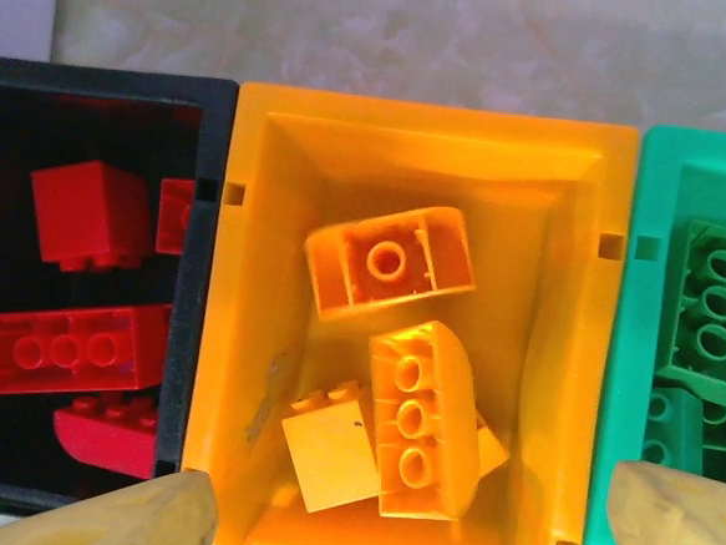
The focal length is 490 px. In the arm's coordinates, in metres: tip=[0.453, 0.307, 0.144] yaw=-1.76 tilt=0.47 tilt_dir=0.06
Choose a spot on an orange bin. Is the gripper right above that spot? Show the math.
Orange bin: at (554, 324)
Going straight down, the gripper lands at: (436, 413)
Error right in the image ≈ 0.040 m
Error up in the image ≈ 0.028 m
Image right, in the arm's axes = (cos(yaw), sin(yaw)) = (cos(-1.76), sin(-1.76)) = (-0.188, -0.982)
Image up, in the arm's axes = (-sin(yaw), cos(yaw)) = (0.982, -0.188)
Move = error right · image right + error up · image up = 0.040 · (-0.188, -0.982) + 0.028 · (0.982, -0.188) = (0.020, -0.045) m
New position = tip + move = (0.453, 0.307) + (0.020, -0.045) = (0.473, 0.262) m
Length of the move = √(0.020² + (-0.045)²) = 0.049 m
Lined up (within 0.02 m)? 0.049 ≥ 0.02, so no
